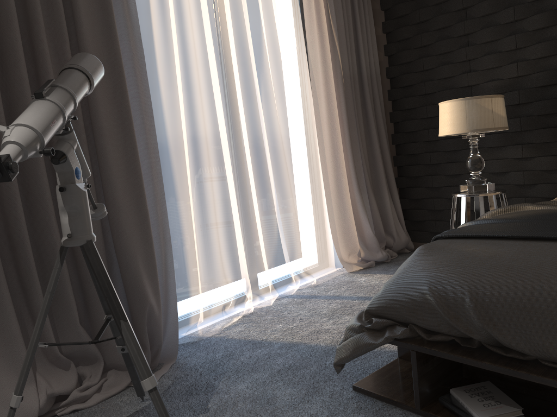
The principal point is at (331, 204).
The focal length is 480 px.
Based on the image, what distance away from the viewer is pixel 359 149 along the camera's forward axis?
13.2ft

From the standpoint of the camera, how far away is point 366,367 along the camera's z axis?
2.12m

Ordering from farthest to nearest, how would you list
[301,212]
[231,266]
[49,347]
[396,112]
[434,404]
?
[396,112]
[301,212]
[231,266]
[49,347]
[434,404]

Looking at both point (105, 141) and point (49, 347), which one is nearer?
point (49, 347)

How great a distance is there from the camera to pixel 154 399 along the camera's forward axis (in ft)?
4.91

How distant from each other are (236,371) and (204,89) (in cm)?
161

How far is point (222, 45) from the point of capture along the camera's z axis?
2.92 m

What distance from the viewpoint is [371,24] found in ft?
14.3

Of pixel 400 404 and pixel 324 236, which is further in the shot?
pixel 324 236

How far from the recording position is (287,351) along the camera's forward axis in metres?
2.39

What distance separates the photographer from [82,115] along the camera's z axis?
7.03 ft

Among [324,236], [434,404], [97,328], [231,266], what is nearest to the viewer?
[434,404]

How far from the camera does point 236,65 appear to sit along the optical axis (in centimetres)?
297

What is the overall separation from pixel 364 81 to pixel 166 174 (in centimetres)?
214

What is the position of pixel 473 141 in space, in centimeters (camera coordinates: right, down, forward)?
(97, -42, 327)

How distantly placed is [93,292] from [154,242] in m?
0.41

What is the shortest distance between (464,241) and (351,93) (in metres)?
2.43

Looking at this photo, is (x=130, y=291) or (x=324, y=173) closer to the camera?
(x=130, y=291)

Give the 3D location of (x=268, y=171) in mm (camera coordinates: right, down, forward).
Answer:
(-416, -217, 3202)

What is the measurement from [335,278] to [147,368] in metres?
2.30

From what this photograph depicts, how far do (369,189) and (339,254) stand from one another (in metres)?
0.62

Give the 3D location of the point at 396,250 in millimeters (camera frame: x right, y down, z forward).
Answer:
(576, 415, 4234)

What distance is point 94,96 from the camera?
7.08 ft
